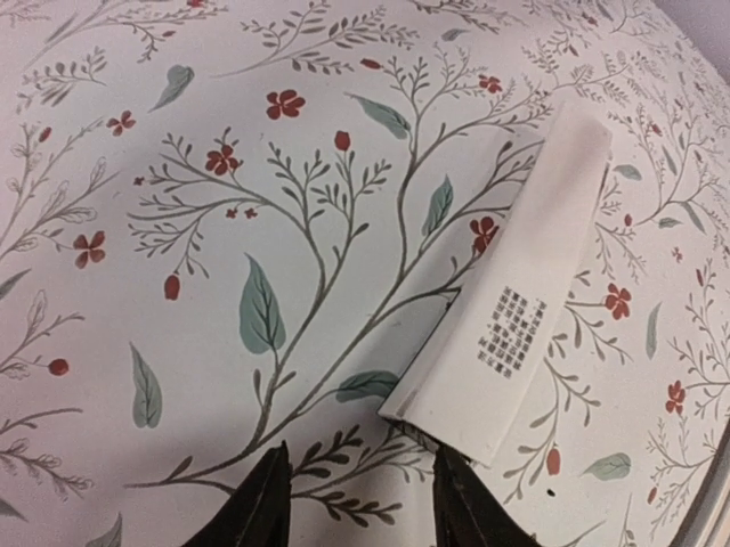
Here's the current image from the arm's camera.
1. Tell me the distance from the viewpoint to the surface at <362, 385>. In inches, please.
4.6in
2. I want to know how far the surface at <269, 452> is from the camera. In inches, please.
3.4in
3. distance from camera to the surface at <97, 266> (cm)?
11.2cm
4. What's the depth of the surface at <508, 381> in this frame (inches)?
3.9in
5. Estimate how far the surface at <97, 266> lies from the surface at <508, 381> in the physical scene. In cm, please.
13.4cm
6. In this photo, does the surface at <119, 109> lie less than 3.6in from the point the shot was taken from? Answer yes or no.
no
